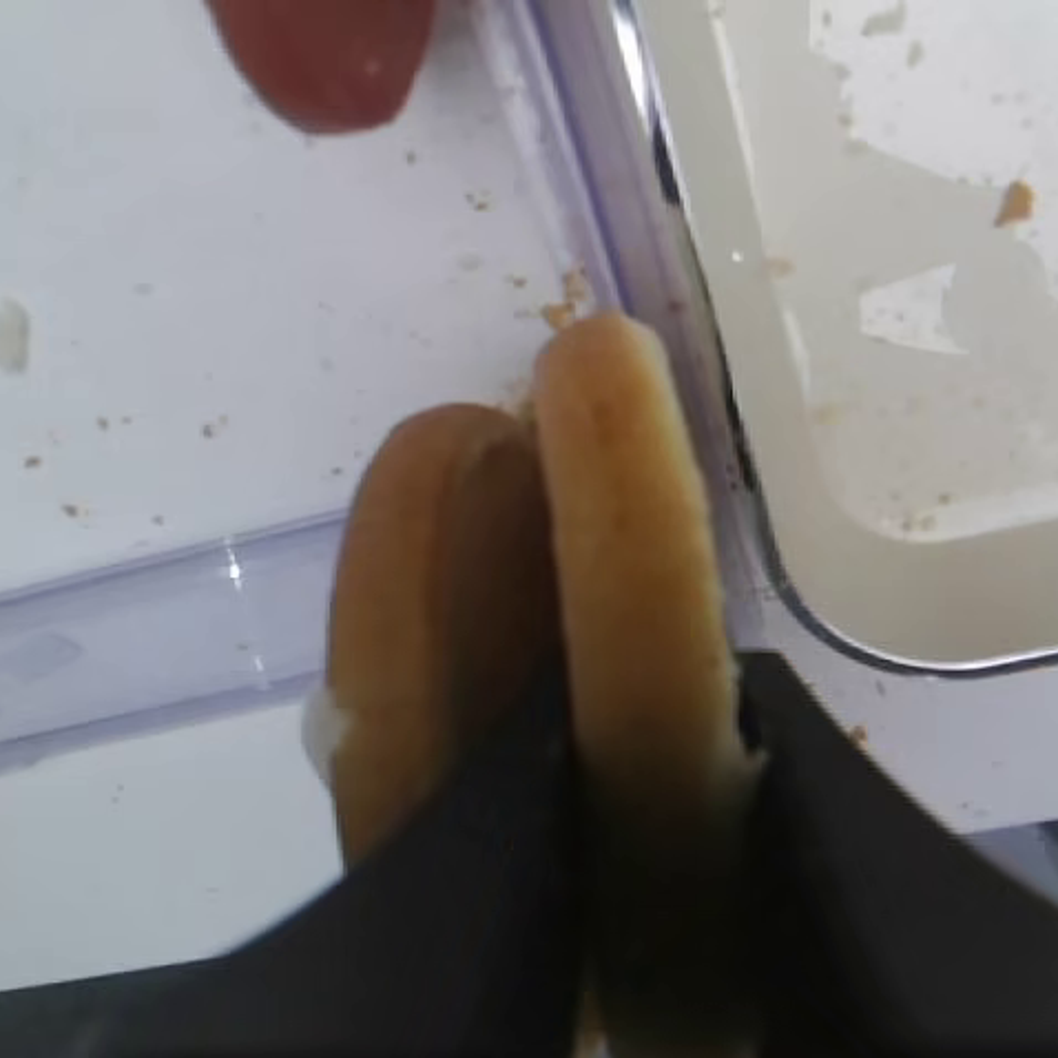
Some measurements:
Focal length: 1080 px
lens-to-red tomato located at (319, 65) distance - 11 cm
